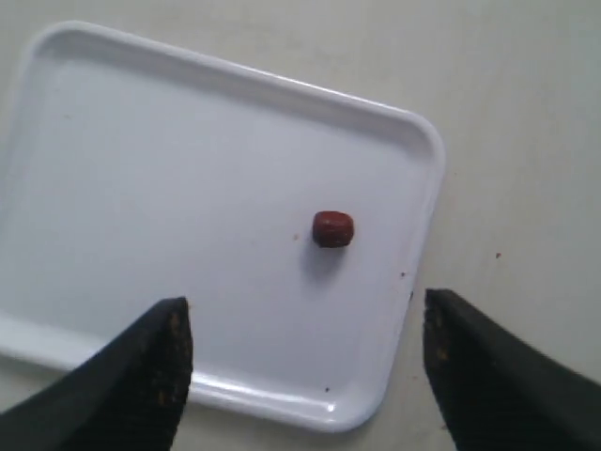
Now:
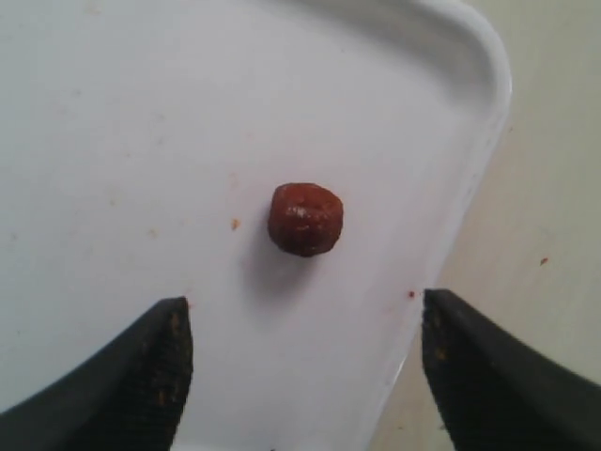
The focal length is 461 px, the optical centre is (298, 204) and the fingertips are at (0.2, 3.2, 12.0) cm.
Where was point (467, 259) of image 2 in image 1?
[439, 254]
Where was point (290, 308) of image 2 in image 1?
[329, 286]
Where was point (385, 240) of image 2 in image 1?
[383, 242]
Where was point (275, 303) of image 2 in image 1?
[320, 283]
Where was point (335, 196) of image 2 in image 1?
[349, 216]
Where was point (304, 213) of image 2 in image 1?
[329, 222]
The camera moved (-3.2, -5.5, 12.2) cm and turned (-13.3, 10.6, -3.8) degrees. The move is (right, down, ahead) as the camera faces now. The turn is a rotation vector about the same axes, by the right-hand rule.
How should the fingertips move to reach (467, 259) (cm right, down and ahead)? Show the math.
Same point in image 1: (439, 254)
Lens distortion: small
Corrected for the turn = (439, 254) rotated by (13.3, -10.6, 3.8) degrees = (350, 153)
Disparity in x = 350 − 467 = -117 px
Pixels from centre = 350 − 298 = 52 px
Depth = (focal length × move right − pixels from centre × move ahead) / disparity = (461 × (-3.2) − 52 × 12.2) / (-117) = (-1475.2 − 634.4) / (-117) = -2109.6 / (-117) = 18.0 cm
Right of the camera = (x − centre x) × depth / focal length = (467 − 298) × 18.0 / 461 = 6.6 cm
Down from the camera = (y − centre y) × depth / focal length = (259 − 204) × 18.0 / 461 = 2.1 cm
From the fingertips = (right, down, depth) − fingertips = (6.6, 2.1, 18.0) − (0.2, 3.2, 12.0) = (6.4, -1.1, 6.0) cm
Is that point where the fingertips would close? no
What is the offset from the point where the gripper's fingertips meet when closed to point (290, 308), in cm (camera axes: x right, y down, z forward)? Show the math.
Same point in image 1: (329, 286)
Lens distortion: small
Corrected for the turn = (329, 286) rotated by (13.3, -10.6, 3.8) degrees = (241, 177)
Disparity in y = 177 − 308 = -131 px
Pixels from centre = 177 − 204 = -27 px
Depth = (focal length × move down − pixels from centre × move ahead) / disparity = (461 × (-5.5) − (-27) × 12.2) / (-131) = (-2535.5 − (-329.4)) / (-131) = -2206.1 / (-131) = 16.8 cm
Right of the camera = (x − centre x) × depth / focal length = (290 − 298) × 16.8 / 461 = -0.3 cm
Down from the camera = (y − centre y) × depth / focal length = (308 − 204) × 16.8 / 461 = 3.8 cm
From the fingertips = (right, down, depth) − fingertips = (-0.3, 3.8, 16.8) − (0.2, 3.2, 12.0) = (-0.5, 0.6, 4.8) cm
Is that point where the fingertips would close? no
